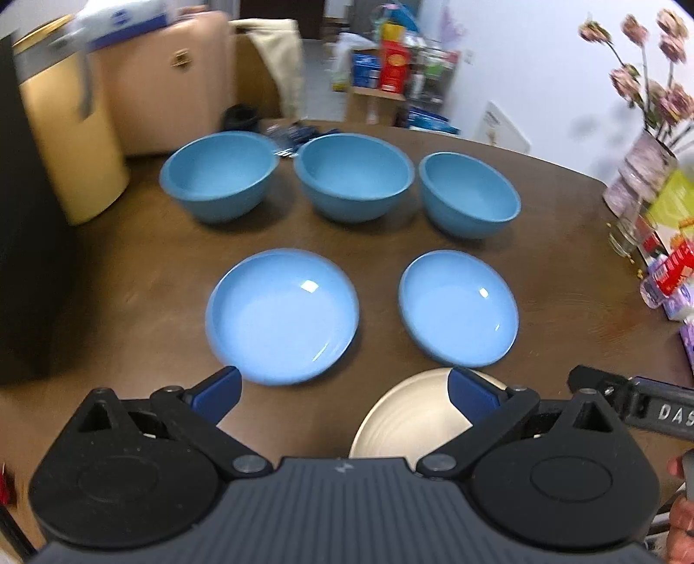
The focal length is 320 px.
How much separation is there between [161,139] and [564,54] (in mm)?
1331

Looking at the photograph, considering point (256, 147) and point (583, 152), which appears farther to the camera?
point (583, 152)

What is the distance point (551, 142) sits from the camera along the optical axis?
0.957 m

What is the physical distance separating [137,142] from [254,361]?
445 millimetres

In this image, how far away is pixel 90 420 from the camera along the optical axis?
6.7 cm

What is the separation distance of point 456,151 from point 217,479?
688 mm

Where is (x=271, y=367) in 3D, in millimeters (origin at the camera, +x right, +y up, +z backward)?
(-73, -76, -304)

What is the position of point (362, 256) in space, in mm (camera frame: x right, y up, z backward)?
(20, 42, -405)

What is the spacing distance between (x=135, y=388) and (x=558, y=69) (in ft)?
4.907

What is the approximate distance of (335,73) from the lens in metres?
1.939

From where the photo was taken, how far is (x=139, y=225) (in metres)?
0.389

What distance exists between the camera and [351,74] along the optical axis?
5.360 feet

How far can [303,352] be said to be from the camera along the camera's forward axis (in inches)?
12.48

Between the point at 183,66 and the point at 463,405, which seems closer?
the point at 463,405

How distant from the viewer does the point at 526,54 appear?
972mm

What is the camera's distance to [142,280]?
1.122 feet

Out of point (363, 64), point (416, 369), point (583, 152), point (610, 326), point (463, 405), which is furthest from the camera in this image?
point (363, 64)

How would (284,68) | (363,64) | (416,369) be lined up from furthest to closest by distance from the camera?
(363,64) > (284,68) > (416,369)

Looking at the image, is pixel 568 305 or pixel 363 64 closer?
pixel 568 305

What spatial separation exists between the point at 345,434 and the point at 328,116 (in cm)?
234.9

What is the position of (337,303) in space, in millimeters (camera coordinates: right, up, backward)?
(-10, -14, -337)

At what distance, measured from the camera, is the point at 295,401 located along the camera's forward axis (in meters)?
0.294

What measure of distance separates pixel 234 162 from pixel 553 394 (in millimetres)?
533
